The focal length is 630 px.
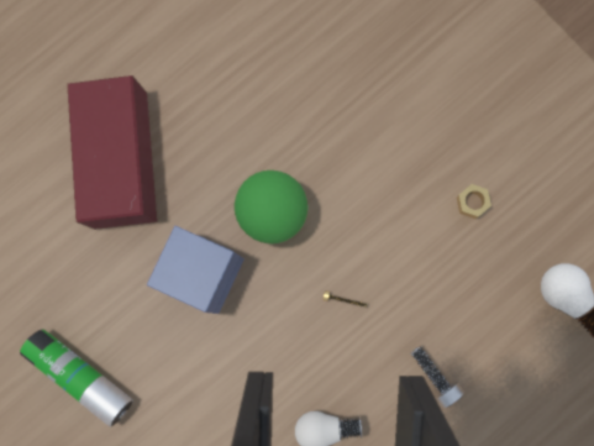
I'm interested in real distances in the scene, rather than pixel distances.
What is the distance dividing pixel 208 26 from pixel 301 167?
4.06 inches

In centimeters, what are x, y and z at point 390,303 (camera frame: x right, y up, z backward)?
(5.2, -4.5, -34.8)

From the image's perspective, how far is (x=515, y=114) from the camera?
0.36m

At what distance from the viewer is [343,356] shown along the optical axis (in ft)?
1.13

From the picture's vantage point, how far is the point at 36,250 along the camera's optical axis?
0.37 metres

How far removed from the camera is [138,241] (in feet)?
1.20

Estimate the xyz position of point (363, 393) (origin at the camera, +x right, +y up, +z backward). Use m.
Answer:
(0.037, -0.094, -0.341)

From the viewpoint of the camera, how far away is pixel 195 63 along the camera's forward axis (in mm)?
380

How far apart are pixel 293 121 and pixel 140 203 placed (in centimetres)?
9.9

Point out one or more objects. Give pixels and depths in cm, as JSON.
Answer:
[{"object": "battery", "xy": [75, 377], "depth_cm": 33.7}, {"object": "ball", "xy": [271, 206], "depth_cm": 32.2}, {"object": "bulb", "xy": [324, 430], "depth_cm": 32.1}, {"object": "block", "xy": [195, 271], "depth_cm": 32.5}, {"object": "nut", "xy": [481, 194], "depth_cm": 34.8}, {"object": "bolt", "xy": [437, 379], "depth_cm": 32.8}]

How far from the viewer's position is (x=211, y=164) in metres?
0.37

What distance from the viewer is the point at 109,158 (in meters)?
0.34

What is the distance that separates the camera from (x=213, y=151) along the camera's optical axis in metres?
0.37
